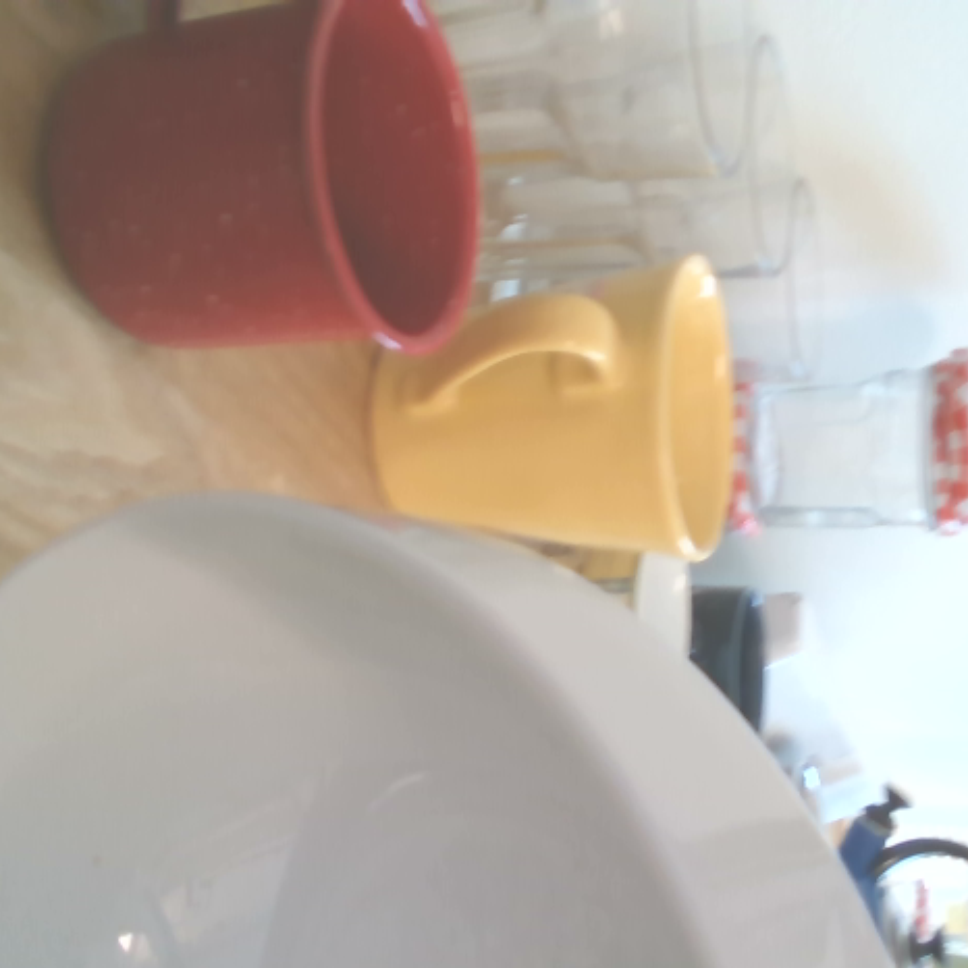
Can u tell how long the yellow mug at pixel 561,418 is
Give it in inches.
5.5
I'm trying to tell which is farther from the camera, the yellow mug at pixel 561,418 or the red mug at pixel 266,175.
yellow mug
